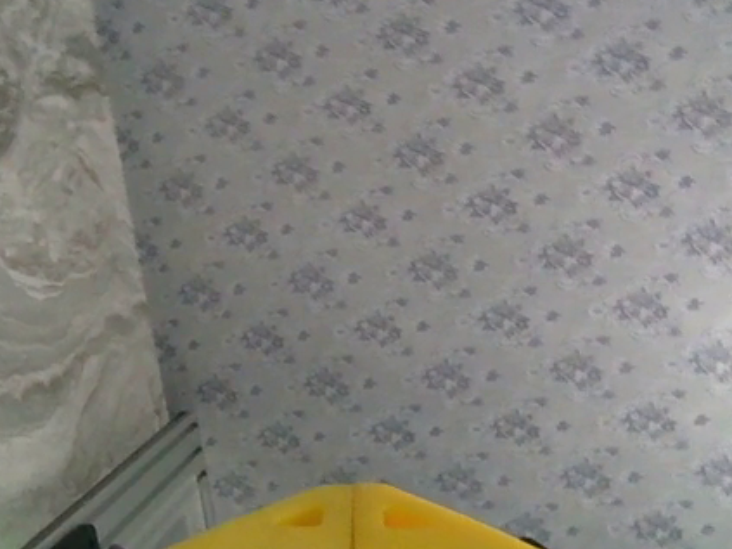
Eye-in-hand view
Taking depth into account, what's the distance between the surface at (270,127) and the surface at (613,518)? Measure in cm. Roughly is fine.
52
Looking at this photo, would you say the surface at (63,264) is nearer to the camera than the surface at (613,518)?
yes
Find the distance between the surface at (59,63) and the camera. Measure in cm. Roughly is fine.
59
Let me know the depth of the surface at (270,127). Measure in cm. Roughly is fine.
68
